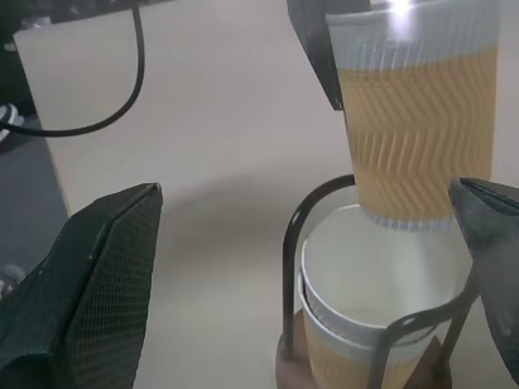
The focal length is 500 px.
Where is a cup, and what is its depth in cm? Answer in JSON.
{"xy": [417, 63], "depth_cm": 17.4}
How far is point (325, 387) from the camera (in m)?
0.263
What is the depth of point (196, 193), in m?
0.415
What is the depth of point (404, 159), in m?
0.192
